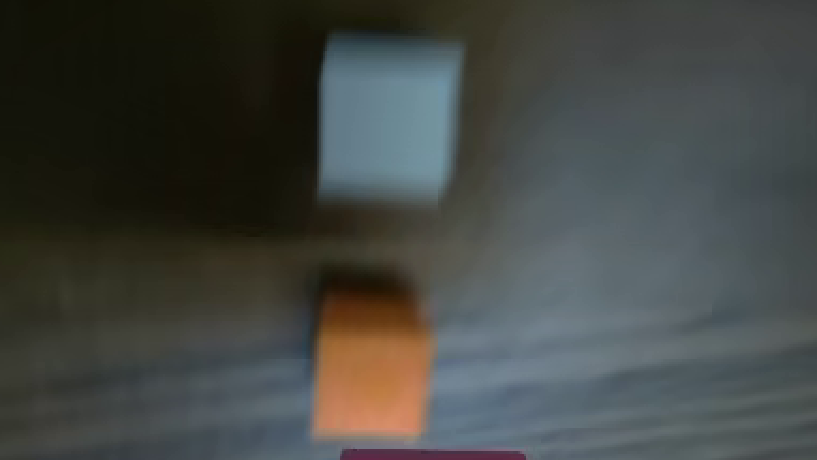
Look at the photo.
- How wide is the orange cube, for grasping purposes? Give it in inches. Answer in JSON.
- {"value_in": 1.0}
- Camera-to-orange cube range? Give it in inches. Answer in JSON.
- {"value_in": 6.3}
